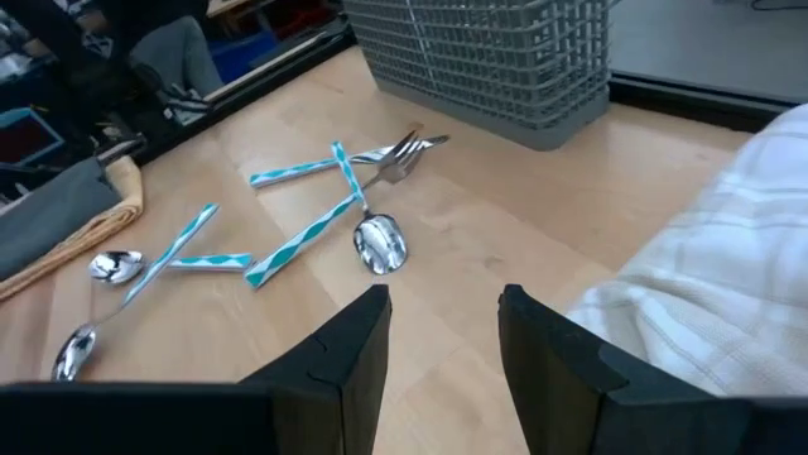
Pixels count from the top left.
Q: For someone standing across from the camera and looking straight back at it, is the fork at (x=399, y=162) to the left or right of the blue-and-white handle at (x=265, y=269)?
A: left
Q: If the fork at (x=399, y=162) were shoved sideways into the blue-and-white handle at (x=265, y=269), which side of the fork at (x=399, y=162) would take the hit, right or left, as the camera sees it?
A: left
